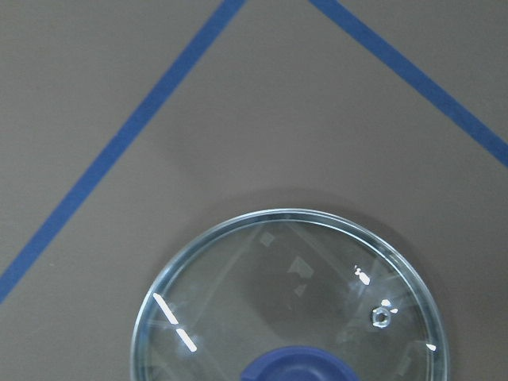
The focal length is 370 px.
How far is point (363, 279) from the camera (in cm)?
20.9
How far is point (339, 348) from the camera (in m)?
0.21
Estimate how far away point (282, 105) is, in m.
0.20
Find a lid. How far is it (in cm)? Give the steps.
Location: (282, 294)
Opposite edges: (147, 294), (429, 294)
Span in the image = 429 - 147 = 282 px
Physical span: about 16.0 cm
Distance from the camera = focal length * physical span / span in the image = 370 * 16.0 / 282 = 21.0 cm
